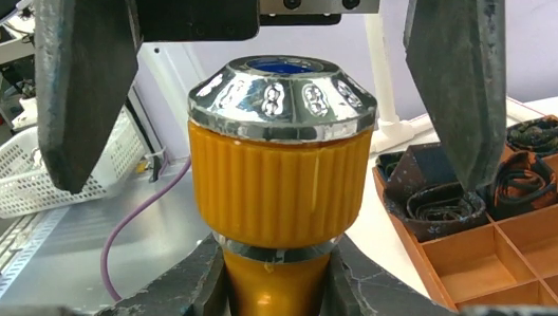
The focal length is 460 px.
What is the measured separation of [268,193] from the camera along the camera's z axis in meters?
0.083

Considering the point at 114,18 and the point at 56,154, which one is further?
the point at 114,18

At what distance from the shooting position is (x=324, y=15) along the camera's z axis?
16.6cm

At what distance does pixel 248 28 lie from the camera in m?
0.155

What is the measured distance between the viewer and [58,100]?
0.090 meters

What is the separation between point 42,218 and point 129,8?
0.886 meters

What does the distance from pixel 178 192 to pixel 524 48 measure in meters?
0.639

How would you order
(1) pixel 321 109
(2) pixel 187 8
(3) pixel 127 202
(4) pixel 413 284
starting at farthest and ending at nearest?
(3) pixel 127 202
(4) pixel 413 284
(2) pixel 187 8
(1) pixel 321 109

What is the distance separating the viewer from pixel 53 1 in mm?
94

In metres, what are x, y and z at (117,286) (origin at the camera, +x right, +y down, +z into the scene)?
(-0.232, 0.186, 0.650)

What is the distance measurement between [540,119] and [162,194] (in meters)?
0.616

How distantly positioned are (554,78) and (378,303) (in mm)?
834

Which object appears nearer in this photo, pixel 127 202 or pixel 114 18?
pixel 114 18

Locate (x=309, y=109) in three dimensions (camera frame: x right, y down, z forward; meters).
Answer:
(0.005, -0.008, 0.081)

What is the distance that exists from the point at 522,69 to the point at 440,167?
336mm

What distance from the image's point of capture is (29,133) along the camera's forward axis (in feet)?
3.671

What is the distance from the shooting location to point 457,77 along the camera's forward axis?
104 millimetres

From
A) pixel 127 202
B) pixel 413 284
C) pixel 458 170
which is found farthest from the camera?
pixel 127 202

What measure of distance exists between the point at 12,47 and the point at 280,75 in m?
0.918

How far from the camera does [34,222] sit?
0.887 meters

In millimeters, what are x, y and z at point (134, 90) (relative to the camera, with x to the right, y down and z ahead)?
(-270, -126, 860)

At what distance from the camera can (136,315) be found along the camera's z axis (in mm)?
71

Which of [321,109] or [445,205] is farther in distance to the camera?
[445,205]
